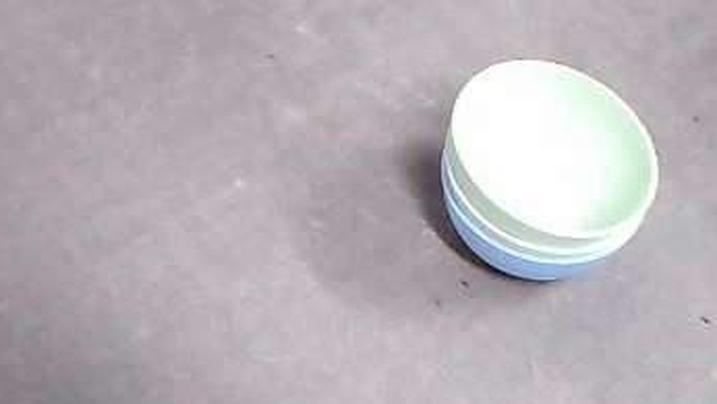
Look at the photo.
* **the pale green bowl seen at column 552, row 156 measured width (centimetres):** 14.5
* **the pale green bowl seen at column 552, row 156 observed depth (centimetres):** 66.8
